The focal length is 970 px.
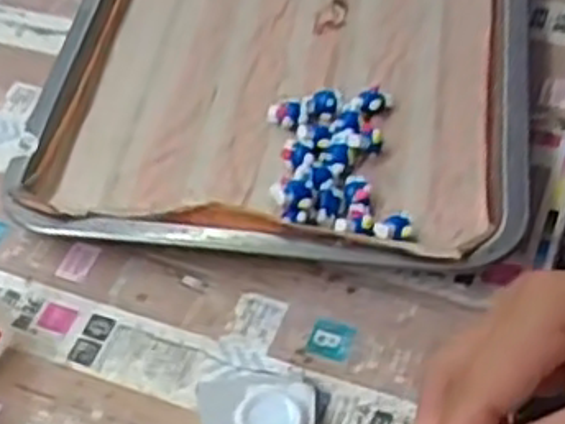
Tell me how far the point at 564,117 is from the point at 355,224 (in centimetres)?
13.7

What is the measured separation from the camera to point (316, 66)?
21.64 inches

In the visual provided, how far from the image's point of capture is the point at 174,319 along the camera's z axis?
0.458 m

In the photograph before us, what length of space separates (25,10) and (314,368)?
0.296 m

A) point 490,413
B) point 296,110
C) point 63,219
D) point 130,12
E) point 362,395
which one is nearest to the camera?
point 490,413

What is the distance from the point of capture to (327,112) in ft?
1.683

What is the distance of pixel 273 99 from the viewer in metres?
0.532

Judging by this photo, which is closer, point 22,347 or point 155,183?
point 22,347

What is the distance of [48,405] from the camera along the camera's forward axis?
0.432m

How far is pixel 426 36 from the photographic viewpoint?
0.557 metres

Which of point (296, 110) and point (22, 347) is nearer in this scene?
point (22, 347)

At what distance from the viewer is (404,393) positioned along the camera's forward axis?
425 mm

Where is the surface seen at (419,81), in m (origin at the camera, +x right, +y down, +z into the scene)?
(0.075, -0.072, 0.537)

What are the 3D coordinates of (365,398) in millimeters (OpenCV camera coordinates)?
(36, 81, 424)

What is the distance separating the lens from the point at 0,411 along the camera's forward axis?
0.430m

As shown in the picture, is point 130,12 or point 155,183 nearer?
point 155,183

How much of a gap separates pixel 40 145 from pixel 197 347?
145 millimetres

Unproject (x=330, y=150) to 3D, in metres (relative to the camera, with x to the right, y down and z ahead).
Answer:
(0.025, -0.031, 0.496)

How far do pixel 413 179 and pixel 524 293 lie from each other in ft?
0.565

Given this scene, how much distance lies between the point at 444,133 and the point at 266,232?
12.1 centimetres

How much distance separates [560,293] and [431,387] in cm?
5.6

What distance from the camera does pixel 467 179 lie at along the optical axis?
1.628 feet

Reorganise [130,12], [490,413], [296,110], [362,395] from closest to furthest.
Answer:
[490,413] < [362,395] < [296,110] < [130,12]
